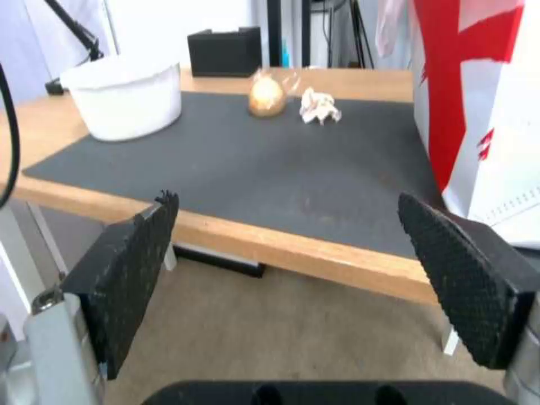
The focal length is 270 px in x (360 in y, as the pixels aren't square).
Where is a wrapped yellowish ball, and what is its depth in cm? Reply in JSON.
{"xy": [266, 96], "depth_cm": 54.8}
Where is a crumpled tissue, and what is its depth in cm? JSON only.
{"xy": [319, 107], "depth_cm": 52.5}
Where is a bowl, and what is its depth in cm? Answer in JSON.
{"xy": [126, 96], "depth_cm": 48.7}
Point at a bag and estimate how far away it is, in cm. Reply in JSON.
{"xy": [478, 102], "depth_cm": 24.7}
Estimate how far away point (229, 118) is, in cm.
58.4
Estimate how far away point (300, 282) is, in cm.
131.1
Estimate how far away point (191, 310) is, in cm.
123.3
